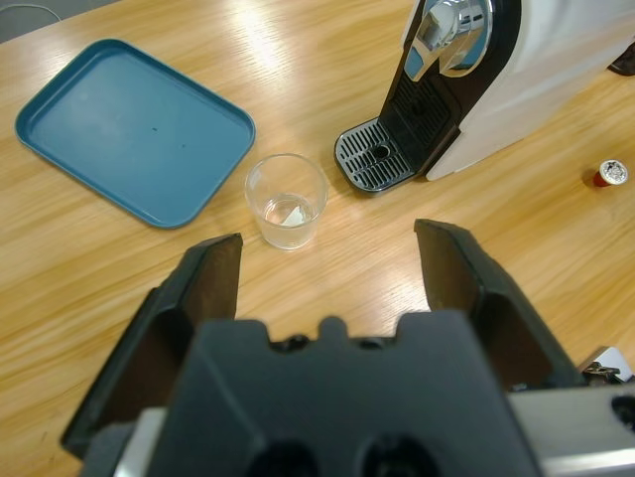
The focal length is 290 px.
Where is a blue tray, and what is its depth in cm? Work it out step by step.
Position in the image: (149, 138)
Edge pixels: (52, 80), (222, 182)
Apparent size = sqrt((222 - 52)^2 + (182 - 80)^2) = 198 px
True size ≈ 23.8 cm
Depth = focal length * true size / apparent size = 290 * 23.8 / 198 = 34.9 cm
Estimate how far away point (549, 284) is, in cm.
35.2
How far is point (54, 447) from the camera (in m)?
0.261
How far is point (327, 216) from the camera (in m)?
0.344
